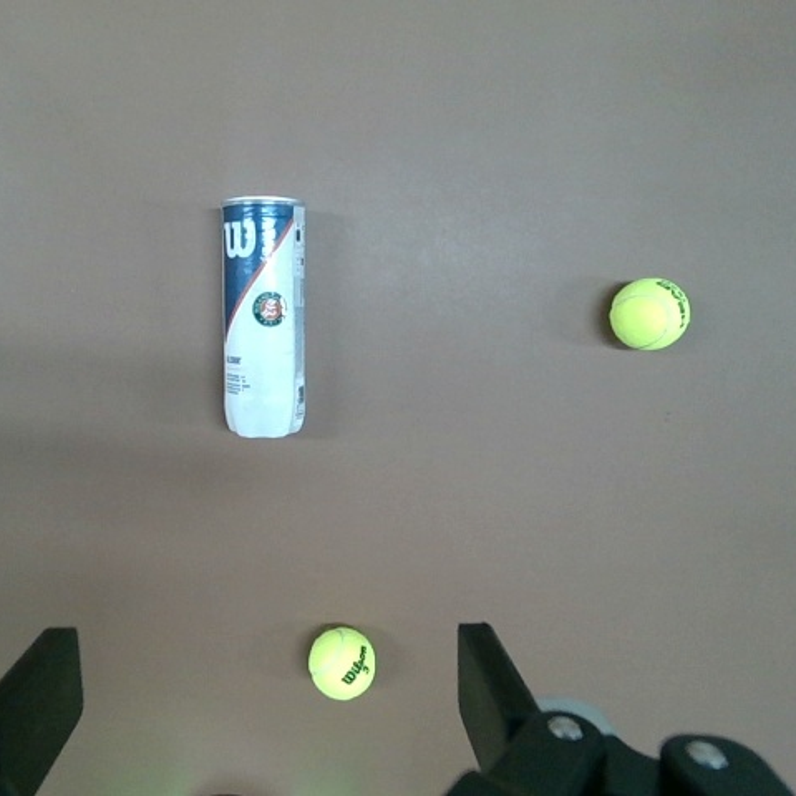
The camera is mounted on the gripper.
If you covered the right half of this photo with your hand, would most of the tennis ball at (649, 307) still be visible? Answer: no
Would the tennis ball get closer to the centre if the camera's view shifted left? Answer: no
